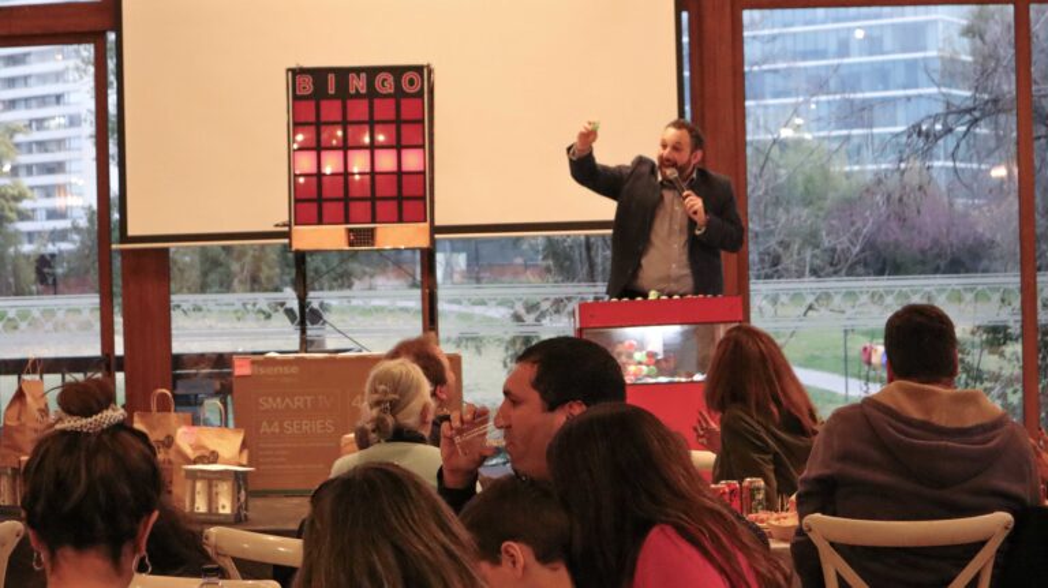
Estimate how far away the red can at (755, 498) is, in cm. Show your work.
Edge pixels: (754, 477), (754, 513)
True size ≈ 10.1 cm
Apparent size = 513 - 477 = 36 px
Focal length ≈ 1400 px
Distance = focal length × true size / apparent size = 1400 × 10.1 / 36 = 392.8 cm
